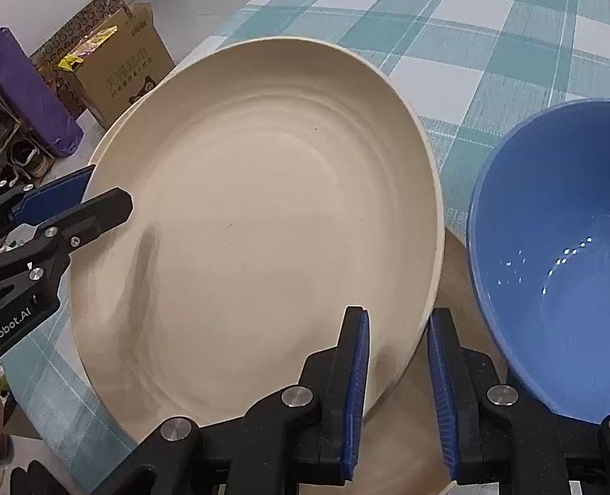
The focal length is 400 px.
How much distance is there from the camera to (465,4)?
35.0 cm

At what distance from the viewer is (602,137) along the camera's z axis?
155 millimetres

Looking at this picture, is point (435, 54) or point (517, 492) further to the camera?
point (435, 54)

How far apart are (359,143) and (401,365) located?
92 mm

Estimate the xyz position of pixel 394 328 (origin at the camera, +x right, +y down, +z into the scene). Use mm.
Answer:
(31, 29, 136)

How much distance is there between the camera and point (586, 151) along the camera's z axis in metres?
0.161

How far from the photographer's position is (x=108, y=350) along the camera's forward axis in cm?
19.1

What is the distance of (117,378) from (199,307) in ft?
0.208

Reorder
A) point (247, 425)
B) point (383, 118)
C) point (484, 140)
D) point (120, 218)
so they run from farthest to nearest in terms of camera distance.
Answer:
1. point (484, 140)
2. point (120, 218)
3. point (383, 118)
4. point (247, 425)

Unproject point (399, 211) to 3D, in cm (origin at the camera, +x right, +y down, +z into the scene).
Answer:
(3.5, -1.4, 14.6)

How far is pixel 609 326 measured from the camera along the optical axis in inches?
6.48

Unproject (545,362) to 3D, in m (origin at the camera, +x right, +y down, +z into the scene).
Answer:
(0.115, 0.060, 0.165)

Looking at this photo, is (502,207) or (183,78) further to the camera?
(183,78)

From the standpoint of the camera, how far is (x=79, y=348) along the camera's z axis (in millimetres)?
186

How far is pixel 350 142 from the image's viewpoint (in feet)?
0.543

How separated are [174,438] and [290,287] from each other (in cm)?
10.1

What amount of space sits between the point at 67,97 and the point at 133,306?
153.7 cm

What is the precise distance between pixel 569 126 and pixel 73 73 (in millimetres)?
1251

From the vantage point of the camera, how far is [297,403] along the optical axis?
0.259ft

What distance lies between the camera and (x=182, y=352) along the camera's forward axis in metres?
0.183

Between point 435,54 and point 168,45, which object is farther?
point 168,45

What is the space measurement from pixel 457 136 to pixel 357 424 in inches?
9.60

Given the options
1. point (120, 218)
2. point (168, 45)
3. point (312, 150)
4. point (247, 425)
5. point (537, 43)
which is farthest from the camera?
point (168, 45)
